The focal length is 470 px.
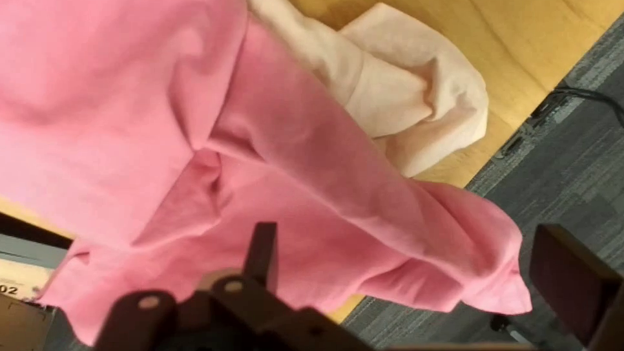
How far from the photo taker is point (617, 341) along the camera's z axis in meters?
0.088

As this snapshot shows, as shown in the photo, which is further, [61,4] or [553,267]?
[61,4]

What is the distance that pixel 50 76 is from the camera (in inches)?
8.99

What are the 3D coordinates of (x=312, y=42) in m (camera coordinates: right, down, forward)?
(0.000, -0.070, 0.249)

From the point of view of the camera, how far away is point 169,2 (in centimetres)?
22.6

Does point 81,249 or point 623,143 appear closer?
point 81,249

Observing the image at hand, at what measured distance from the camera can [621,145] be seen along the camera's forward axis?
4.952 feet

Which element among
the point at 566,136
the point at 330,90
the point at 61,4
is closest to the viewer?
the point at 61,4

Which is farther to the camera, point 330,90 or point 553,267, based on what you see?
point 330,90

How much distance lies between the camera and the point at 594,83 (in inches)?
54.31

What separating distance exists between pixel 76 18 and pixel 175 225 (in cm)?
11.3

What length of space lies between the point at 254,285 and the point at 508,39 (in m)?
0.257

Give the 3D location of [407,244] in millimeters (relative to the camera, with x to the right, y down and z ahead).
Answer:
(48, 35, 237)

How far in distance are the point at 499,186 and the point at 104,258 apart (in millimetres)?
1390

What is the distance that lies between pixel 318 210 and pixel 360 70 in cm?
8.5

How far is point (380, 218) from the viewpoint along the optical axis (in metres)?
0.233

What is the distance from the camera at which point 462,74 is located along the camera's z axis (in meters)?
0.273

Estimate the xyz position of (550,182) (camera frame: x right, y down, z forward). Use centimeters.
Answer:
(77.3, 2.3, 152.6)

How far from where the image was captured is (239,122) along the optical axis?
0.236 meters

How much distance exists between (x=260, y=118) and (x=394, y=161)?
0.107 meters

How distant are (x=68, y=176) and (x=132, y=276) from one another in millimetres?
101

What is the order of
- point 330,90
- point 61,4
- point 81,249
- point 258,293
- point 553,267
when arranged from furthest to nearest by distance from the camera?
point 81,249
point 330,90
point 61,4
point 553,267
point 258,293

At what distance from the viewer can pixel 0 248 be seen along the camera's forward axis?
0.716 meters
